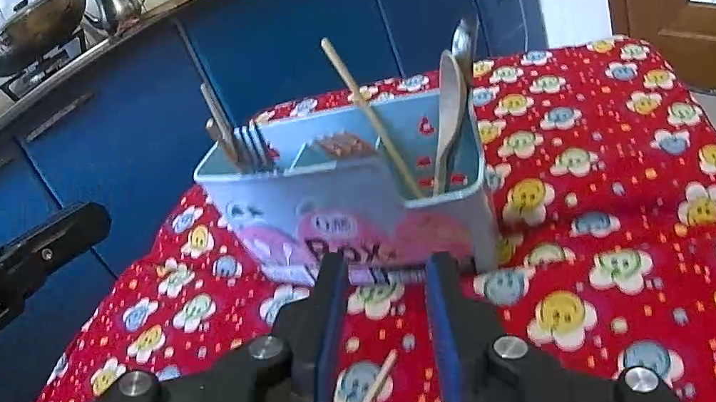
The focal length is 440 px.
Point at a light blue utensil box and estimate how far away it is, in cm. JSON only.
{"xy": [293, 214], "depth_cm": 27.5}
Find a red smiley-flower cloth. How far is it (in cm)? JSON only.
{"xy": [637, 250], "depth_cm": 23.8}
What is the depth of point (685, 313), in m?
0.19
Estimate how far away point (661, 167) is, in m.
0.29
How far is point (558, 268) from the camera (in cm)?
25.2
